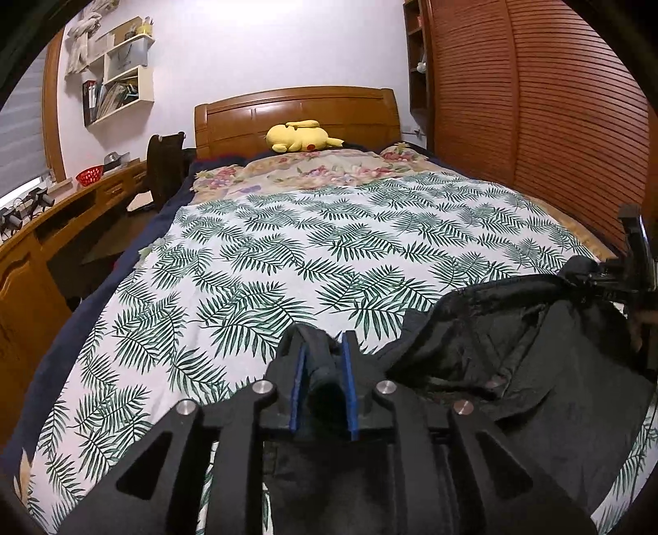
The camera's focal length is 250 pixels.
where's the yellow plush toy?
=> it's lying at the head of the bed, in front of the wooden headboard.
Please tell me whether the point at <331, 76> or the point at <352, 319> is farther from the camera.
=> It would be the point at <331, 76>.
i need the depth for the yellow plush toy near <300, 137>
=> Roughly 1.360 metres.
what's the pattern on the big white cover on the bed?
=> green palm or fern leaves
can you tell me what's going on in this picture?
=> a gripper is reaching over a bed in a bedroom with a black garment spread on it, with wooden furniture and wall shelves around.
distance camera the point at <246, 90>
=> It's 1.365 metres away.
Compare the depth of the large black garment near <513, 353> and the floral blanket near <304, 168>. Which is farther?
=> I'd go with the floral blanket.
